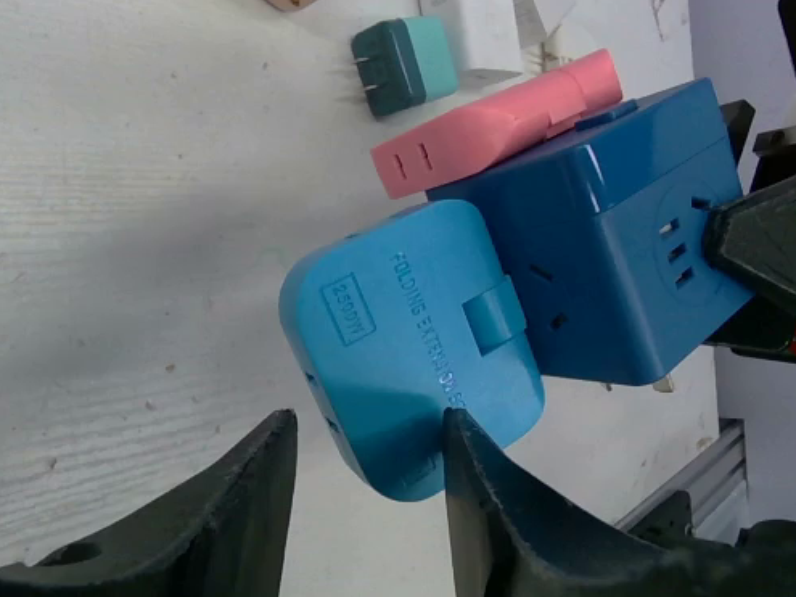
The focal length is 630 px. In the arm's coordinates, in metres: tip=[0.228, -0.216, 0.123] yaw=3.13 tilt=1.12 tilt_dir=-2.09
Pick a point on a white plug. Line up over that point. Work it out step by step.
White plug: pixel (467, 12)
Where the gripper would land: (371, 417)
Gap right in the image ≈ 0.146 m
Gap up in the image ≈ 0.194 m
Image right, in the arm's axes = (cos(yaw), sin(yaw)) = (cos(3.13), sin(3.13)) = (-1.000, 0.012)
Image up, in the arm's axes = (-sin(yaw), cos(yaw)) = (-0.012, -1.000)
Move = gap right * image right + gap up * image up = 0.146 * (-1.000, 0.012) + 0.194 * (-0.012, -1.000) = (-0.148, -0.192) m
Goal = tip + move = (0.228, -0.216) + (-0.148, -0.192) = (0.080, -0.408) m
Distance to move = sqrt((-0.148)^2 + (-0.192)^2) = 0.242 m
Lined up already (within 0.02 m)? 0.242 >= 0.02, so no
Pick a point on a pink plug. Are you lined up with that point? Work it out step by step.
Pink plug: pixel (500, 126)
Where the gripper would land: (371, 417)
Gap right in the image ≈ 0.019 m
Gap up in the image ≈ 0.069 m
Image right, in the arm's axes = (cos(yaw), sin(yaw)) = (cos(3.13), sin(3.13)) = (-1.000, 0.012)
Image up, in the arm's axes = (-sin(yaw), cos(yaw)) = (-0.012, -1.000)
Move = gap right * image right + gap up * image up = 0.019 * (-1.000, 0.012) + 0.069 * (-0.012, -1.000) = (-0.020, -0.069) m
Goal = tip + move = (0.228, -0.216) + (-0.020, -0.069) = (0.208, -0.285) m
Distance to move = sqrt((-0.020)^2 + (-0.069)^2) = 0.072 m
Lined up (within 0.02 m)? 0.072 >= 0.02, so no
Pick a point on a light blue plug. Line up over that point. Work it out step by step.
Light blue plug: pixel (412, 349)
Where the gripper would land: (371, 417)
Gap right in the image ≈ 0.004 m
Gap up in the image ≈ 0.016 m
Image right, in the arm's axes = (cos(yaw), sin(yaw)) = (cos(3.13), sin(3.13)) = (-1.000, 0.012)
Image up, in the arm's axes = (-sin(yaw), cos(yaw)) = (-0.012, -1.000)
Move = gap right * image right + gap up * image up = 0.004 * (-1.000, 0.012) + 0.016 * (-0.012, -1.000) = (-0.004, -0.016) m
Goal = tip + move = (0.228, -0.216) + (-0.004, -0.016) = (0.224, -0.232) m
Distance to move = sqrt((-0.004)^2 + (-0.016)^2) = 0.016 m
Lined up already (within 0.02 m)? 0.016 < 0.02, so yes
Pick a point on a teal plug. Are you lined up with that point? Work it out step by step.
Teal plug: pixel (404, 65)
Where the gripper would land: (371, 417)
Gap right in the image ≈ 0.102 m
Gap up in the image ≈ 0.151 m
Image right, in the arm's axes = (cos(yaw), sin(yaw)) = (cos(3.13), sin(3.13)) = (-1.000, 0.012)
Image up, in the arm's axes = (-sin(yaw), cos(yaw)) = (-0.012, -1.000)
Move = gap right * image right + gap up * image up = 0.102 * (-1.000, 0.012) + 0.151 * (-0.012, -1.000) = (-0.104, -0.150) m
Goal = tip + move = (0.228, -0.216) + (-0.104, -0.150) = (0.124, -0.366) m
Distance to move = sqrt((-0.104)^2 + (-0.150)^2) = 0.183 m
Lined up (within 0.02 m)? 0.183 >= 0.02, so no
